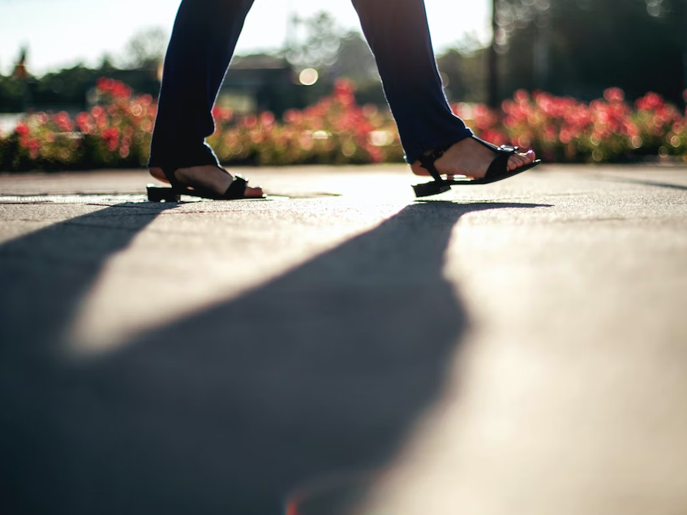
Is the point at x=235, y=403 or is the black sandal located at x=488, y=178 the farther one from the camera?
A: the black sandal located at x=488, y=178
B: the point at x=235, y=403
A

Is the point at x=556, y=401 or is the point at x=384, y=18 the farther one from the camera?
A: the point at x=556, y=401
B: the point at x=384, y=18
B

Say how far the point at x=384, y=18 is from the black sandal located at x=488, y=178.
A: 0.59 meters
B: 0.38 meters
B

